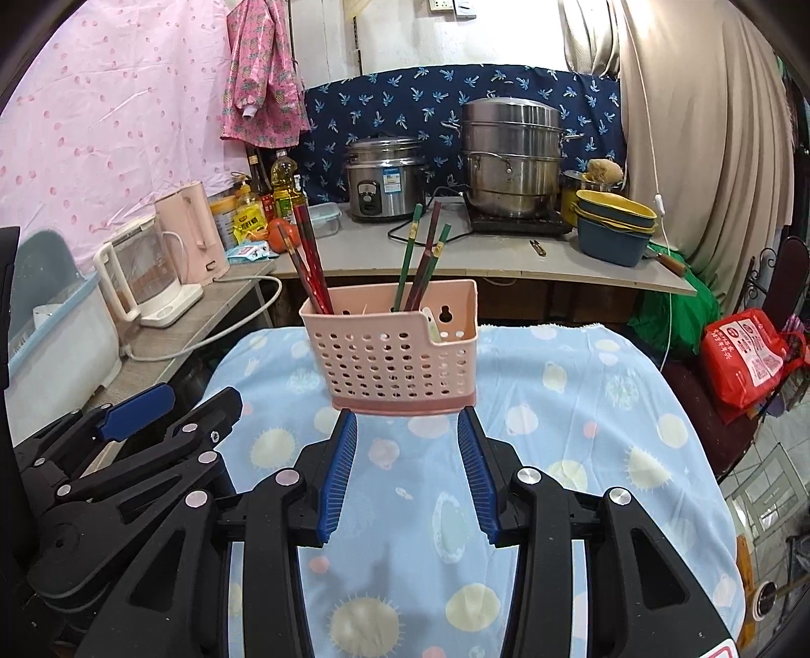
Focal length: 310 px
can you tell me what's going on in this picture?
black gripper jaws with blue pads are in front of a pink perforated holder with chopsticks in it on a light blue patterned cloth, with cookware and bottles on counters behind.
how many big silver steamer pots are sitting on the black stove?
just one
For a 0.3 m opening, is the basket at (395, 360) narrow enough? Return a boolean.
true
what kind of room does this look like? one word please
kitchen
